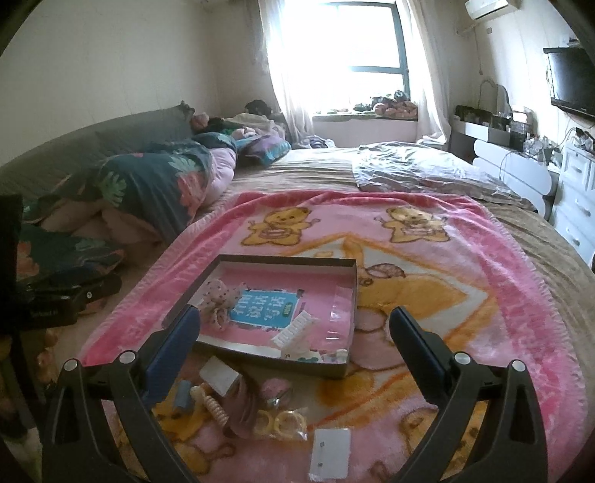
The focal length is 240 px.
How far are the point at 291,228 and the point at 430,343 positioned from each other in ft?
1.888

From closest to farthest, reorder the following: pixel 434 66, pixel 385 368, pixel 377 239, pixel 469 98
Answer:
pixel 385 368, pixel 377 239, pixel 434 66, pixel 469 98

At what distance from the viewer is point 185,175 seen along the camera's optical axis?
0.647 m

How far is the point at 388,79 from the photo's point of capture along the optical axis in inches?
100.62

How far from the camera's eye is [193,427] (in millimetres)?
206

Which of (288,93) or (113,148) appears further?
(288,93)

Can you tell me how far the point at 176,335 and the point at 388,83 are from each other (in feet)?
11.922

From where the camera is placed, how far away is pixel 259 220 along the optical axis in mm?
719

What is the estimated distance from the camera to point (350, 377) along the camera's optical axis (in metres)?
0.269

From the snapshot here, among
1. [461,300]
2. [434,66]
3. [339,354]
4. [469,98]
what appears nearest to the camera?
[339,354]

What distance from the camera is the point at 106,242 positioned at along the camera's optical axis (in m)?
0.512

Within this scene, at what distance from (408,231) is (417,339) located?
538 millimetres

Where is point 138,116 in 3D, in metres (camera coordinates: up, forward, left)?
(1.011, 1.366, 1.277)

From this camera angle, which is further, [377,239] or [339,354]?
[377,239]

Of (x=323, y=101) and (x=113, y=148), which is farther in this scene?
(x=323, y=101)

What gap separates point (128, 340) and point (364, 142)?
9.563 feet

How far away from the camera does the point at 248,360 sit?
0.287 metres

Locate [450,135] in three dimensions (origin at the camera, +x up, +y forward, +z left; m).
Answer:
(1.249, 2.119, -1.803)

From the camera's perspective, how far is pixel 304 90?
7.877 feet

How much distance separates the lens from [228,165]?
1054mm

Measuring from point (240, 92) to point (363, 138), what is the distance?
1656mm

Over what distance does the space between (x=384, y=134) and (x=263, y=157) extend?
1910 millimetres

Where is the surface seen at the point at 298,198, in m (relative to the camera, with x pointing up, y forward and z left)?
(0.146, 0.795, -0.002)
